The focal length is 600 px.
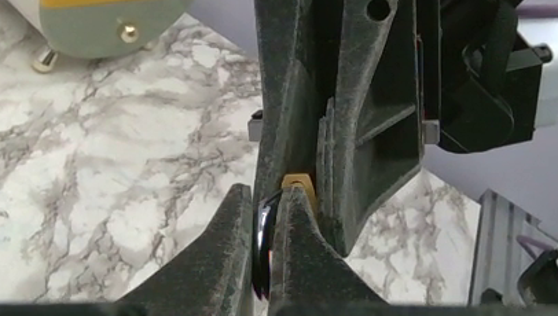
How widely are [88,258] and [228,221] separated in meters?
0.41

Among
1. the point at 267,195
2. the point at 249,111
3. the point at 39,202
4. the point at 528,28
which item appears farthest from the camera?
the point at 249,111

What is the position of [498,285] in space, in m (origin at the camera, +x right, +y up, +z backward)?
(0.265, -0.153, -0.717)

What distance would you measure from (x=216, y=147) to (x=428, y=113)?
1.509 ft

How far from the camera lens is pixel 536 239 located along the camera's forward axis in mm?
836

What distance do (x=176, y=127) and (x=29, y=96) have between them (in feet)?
0.51

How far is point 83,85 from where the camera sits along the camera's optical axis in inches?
25.49

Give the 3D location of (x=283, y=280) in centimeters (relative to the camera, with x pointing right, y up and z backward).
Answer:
(0.1, -1.8, -8.8)

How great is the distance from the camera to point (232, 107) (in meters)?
0.74

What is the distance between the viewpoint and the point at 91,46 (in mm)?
639

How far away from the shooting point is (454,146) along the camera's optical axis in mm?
326

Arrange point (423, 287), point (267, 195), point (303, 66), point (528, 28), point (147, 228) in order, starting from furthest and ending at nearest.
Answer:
1. point (423, 287)
2. point (147, 228)
3. point (528, 28)
4. point (303, 66)
5. point (267, 195)

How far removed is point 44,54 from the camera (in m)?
0.63

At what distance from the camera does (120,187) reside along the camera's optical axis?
567mm

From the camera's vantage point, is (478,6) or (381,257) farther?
(381,257)

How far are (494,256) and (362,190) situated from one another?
2.064 feet

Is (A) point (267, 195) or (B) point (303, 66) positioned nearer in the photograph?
(A) point (267, 195)

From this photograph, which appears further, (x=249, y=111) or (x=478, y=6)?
(x=249, y=111)

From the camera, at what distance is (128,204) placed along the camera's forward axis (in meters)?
0.56

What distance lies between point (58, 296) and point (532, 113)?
0.36 meters

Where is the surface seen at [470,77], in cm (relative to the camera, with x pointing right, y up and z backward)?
(9.9, 4.2, -30.3)

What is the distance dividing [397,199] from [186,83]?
305mm

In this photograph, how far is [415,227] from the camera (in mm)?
734
